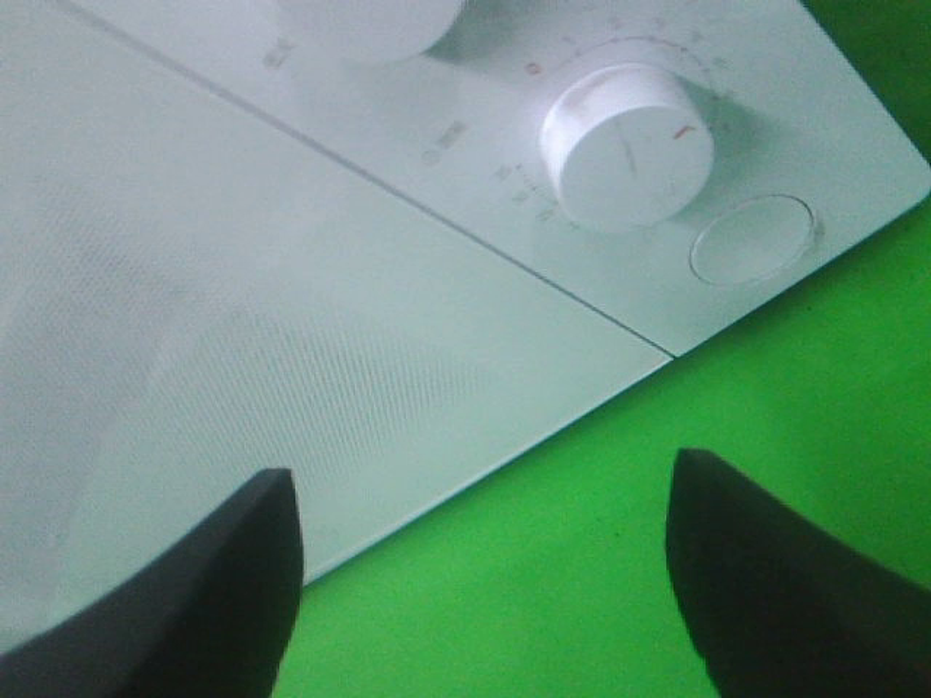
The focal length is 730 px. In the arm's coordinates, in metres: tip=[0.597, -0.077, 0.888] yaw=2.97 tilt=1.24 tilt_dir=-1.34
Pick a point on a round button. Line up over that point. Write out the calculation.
Round button: pixel (626, 138)
Going straight down, the gripper lands at: (840, 660)
Gap right in the image ≈ 0.038 m (measured in the arm's xy plane; from this camera angle, the point appears left of the landing spot)
Gap up in the image ≈ 0.076 m
Image right, in the arm's axes = (cos(yaw), sin(yaw)) = (cos(2.97), sin(2.97)) = (-0.985, 0.171)
Image up, in the arm's axes = (-sin(yaw), cos(yaw)) = (-0.171, -0.985)
Move = gap right · image right + gap up · image up = 0.038 · (-0.985, 0.171) + 0.076 · (-0.171, -0.985) = (-0.050, -0.068) m
Goal = tip + move = (0.597, -0.077) + (-0.050, -0.068) = (0.547, -0.145) m
Distance to move = √((-0.050)² + (-0.068)²) = 0.084 m
Lined up before the move (within 0.02 m)? 0.084 ≥ 0.02, so no
